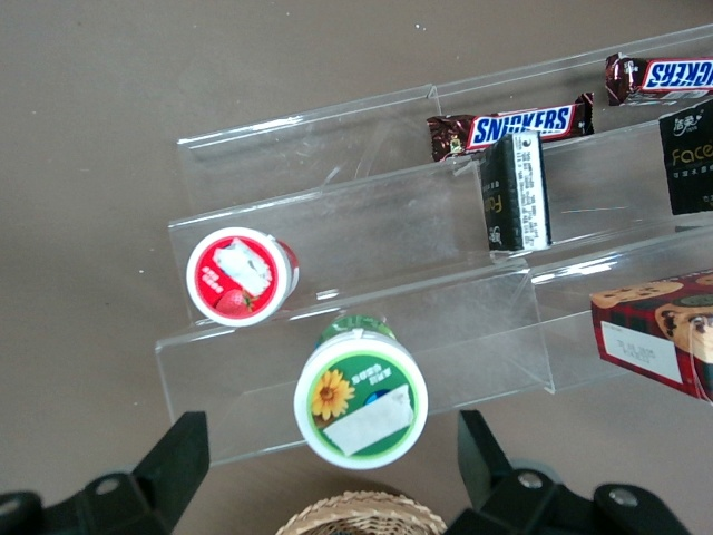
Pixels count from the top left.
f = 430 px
> Gripper aimed at the lid located at column 238, row 272, within 3.2 cm? Return a boolean.
false
> 18 cm forward along the gripper axis — would that still leave it short of the lid located at column 238, row 272? Return a boolean.
false
